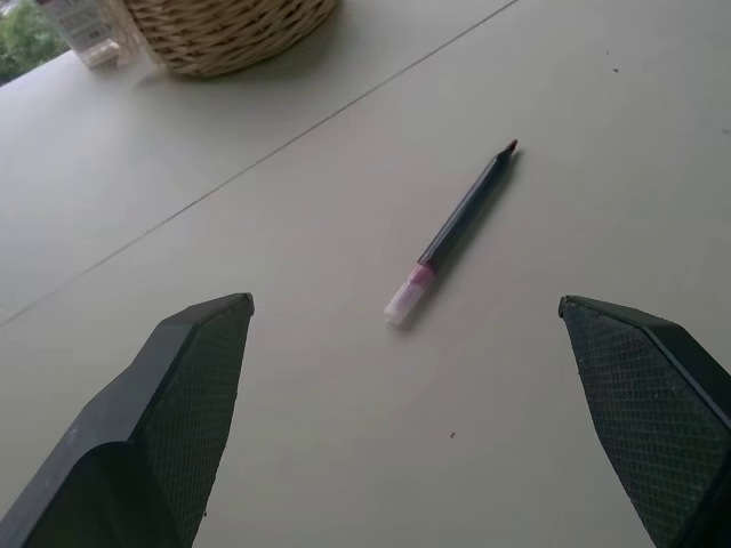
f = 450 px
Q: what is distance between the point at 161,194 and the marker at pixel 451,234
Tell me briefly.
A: My estimate is 21.2 centimetres.
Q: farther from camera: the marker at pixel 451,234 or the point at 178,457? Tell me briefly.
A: The farther one is the marker at pixel 451,234.
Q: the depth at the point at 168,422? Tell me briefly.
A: Roughly 6.2 centimetres.
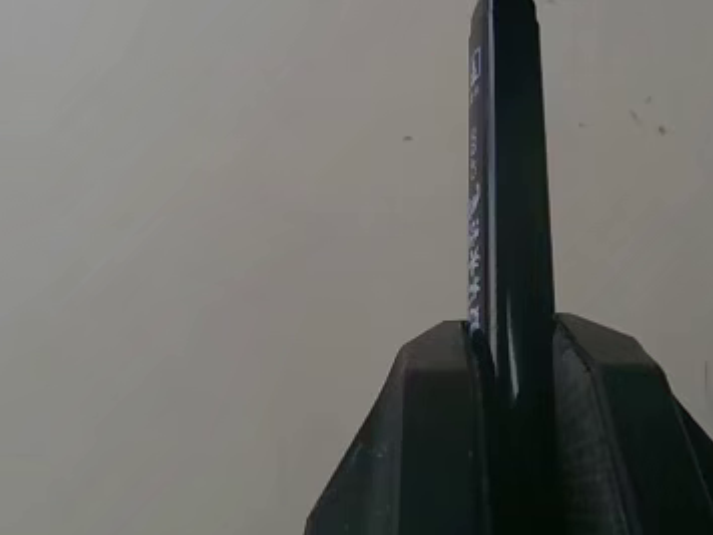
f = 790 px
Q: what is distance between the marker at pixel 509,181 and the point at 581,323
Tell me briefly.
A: My estimate is 2.2 centimetres.
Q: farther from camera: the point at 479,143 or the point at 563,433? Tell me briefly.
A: The farther one is the point at 479,143.
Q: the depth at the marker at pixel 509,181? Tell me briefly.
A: Roughly 9.8 centimetres.
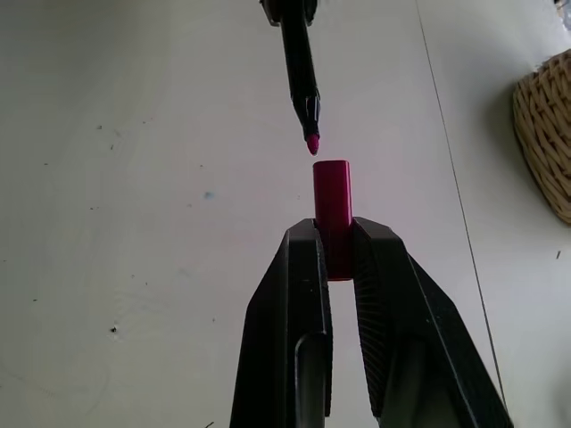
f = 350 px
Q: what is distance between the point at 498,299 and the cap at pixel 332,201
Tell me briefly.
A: My estimate is 23.8 centimetres.
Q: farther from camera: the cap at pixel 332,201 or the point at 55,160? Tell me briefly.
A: The farther one is the point at 55,160.
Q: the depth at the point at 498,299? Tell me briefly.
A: Roughly 26.8 centimetres.
